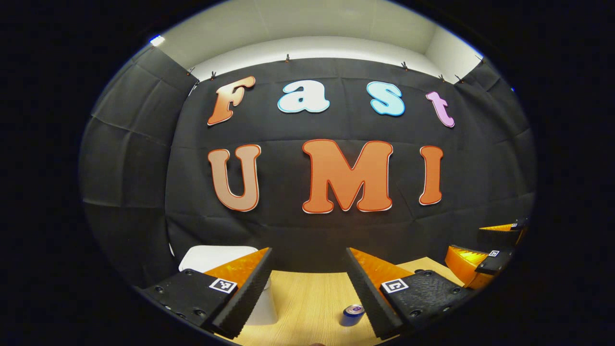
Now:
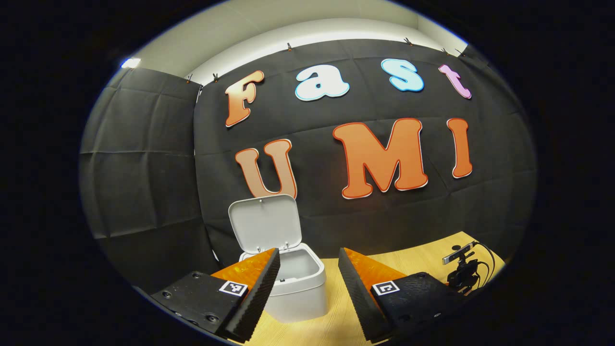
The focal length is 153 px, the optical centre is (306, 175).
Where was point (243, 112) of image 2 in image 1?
[226, 113]
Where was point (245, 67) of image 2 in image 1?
[242, 70]
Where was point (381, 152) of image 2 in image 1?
[347, 171]
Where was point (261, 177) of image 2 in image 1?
[227, 179]
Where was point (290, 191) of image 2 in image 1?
[253, 197]
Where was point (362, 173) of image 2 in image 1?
[325, 190]
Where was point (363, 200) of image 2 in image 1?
[323, 216]
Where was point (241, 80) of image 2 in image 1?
[234, 83]
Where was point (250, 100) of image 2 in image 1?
[235, 103]
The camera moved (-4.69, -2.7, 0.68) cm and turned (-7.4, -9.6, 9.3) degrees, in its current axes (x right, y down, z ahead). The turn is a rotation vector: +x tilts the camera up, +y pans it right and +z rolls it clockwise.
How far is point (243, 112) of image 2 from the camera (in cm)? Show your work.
Match in image 1: (226, 113)
Lens distortion: too large to triangulate
Depth ~ 74.7 cm
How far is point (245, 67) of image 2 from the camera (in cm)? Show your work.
Match in image 1: (242, 70)
Lens distortion: too large to triangulate
Depth ~ 74.0 cm
